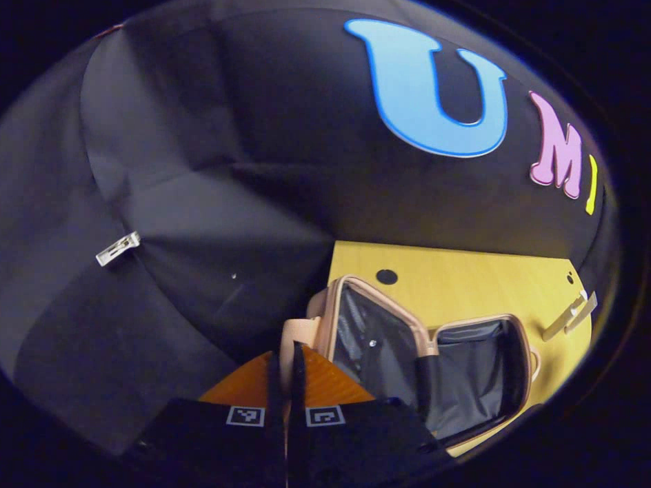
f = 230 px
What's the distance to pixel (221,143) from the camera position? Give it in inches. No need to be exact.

12in

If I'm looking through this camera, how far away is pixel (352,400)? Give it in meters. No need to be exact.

0.07m

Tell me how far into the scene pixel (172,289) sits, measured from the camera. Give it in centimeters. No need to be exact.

33cm

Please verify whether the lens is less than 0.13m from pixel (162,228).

No

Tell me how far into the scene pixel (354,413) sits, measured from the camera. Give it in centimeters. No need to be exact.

6cm

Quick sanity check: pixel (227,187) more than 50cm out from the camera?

No

